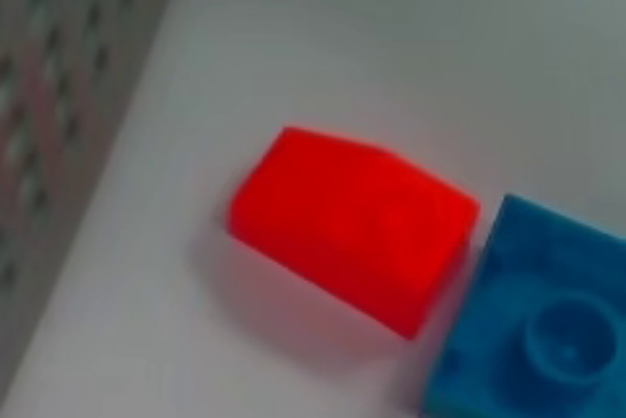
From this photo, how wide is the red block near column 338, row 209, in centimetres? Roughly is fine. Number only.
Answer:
2
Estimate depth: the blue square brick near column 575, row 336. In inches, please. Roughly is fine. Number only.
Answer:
8
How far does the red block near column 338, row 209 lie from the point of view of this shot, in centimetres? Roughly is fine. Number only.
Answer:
21
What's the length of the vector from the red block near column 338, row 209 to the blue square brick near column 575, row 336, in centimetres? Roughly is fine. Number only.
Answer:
4
